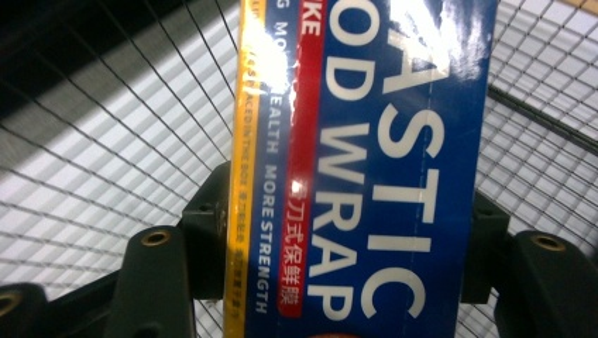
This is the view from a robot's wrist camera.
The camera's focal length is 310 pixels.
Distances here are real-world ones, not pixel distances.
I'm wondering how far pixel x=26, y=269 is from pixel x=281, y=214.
26.2 cm

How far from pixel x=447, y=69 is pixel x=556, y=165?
21.3 cm

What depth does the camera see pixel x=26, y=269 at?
22.0 cm

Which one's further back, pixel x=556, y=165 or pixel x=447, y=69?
Pixel x=556, y=165

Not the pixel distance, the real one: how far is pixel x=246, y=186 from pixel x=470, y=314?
18.7 cm

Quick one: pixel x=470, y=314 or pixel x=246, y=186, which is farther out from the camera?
Pixel x=470, y=314

